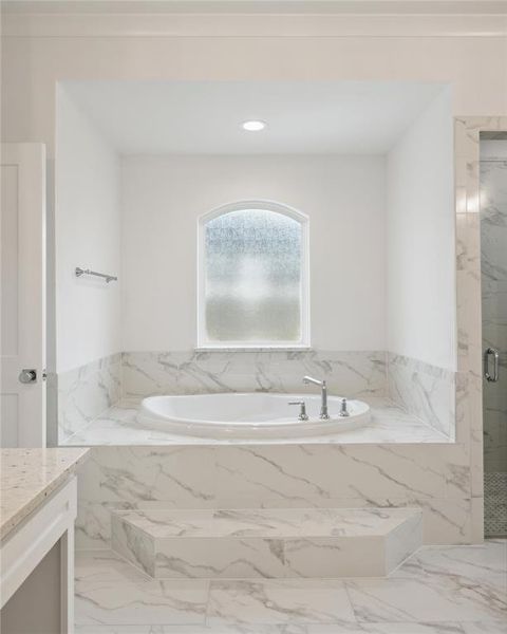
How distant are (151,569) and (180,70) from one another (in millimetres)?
2438

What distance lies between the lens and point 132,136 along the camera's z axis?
370 cm

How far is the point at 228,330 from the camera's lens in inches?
169

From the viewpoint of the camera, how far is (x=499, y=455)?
4090 millimetres

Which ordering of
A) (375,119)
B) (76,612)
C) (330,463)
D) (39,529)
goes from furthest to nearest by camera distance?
1. (375,119)
2. (330,463)
3. (76,612)
4. (39,529)

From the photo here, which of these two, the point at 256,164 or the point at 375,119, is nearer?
the point at 375,119

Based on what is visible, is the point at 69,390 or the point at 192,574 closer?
the point at 192,574

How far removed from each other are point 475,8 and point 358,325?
2.18 m

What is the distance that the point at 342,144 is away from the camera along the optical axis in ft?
12.7

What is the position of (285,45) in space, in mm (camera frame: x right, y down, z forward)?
(167, -1405, 2854)

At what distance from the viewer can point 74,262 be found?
3.11m

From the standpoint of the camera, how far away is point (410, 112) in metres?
3.29

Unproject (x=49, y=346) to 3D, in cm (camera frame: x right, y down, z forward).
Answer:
(-105, 15, 282)

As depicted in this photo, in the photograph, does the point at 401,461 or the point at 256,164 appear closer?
the point at 401,461

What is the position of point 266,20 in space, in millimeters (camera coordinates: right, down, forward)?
(68, -1516, 2814)

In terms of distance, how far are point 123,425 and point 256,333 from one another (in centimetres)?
139

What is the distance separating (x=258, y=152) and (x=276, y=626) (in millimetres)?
3100

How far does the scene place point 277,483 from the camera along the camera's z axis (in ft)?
9.18

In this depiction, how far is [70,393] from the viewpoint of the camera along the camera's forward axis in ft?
9.87

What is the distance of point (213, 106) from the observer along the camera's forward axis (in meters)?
3.16

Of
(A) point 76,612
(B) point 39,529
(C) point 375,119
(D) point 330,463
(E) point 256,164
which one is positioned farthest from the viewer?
(E) point 256,164

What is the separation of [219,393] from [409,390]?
1.37 m

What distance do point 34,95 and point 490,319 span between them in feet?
11.0
